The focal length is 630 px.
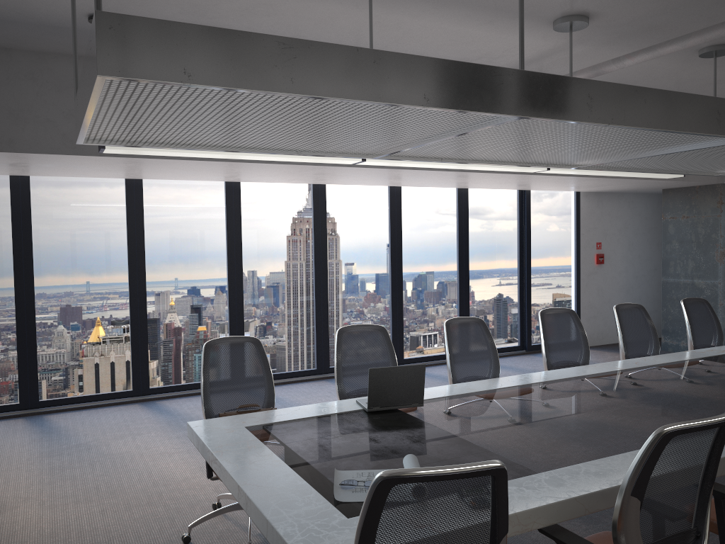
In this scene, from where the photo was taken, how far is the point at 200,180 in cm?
754

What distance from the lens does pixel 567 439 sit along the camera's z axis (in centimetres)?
325

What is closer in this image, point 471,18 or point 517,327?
point 471,18

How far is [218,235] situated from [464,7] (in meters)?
4.42

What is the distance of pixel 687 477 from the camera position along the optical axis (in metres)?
2.38

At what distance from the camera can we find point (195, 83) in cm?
201

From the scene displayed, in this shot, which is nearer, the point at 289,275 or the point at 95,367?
the point at 95,367

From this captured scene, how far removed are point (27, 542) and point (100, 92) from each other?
306 centimetres

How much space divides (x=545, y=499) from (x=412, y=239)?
6560 millimetres

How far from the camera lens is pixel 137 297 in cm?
725

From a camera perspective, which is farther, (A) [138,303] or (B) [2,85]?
(A) [138,303]

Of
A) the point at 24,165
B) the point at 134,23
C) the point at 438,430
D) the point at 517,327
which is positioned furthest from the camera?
the point at 517,327

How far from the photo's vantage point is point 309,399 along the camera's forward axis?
7.22 m

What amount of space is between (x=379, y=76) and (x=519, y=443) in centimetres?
196

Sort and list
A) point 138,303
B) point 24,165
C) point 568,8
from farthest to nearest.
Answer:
point 138,303
point 24,165
point 568,8

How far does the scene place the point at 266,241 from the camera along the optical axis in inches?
313

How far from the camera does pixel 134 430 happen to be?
6118 millimetres

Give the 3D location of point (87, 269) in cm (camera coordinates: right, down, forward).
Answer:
(-307, -3, 701)

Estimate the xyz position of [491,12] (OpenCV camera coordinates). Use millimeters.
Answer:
(890, -1787, 4323)

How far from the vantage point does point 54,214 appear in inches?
269

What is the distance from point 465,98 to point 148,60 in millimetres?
1200

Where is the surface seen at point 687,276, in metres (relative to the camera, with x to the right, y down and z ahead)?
(4.92, 0.07, 9.50)

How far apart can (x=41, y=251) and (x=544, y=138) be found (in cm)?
566
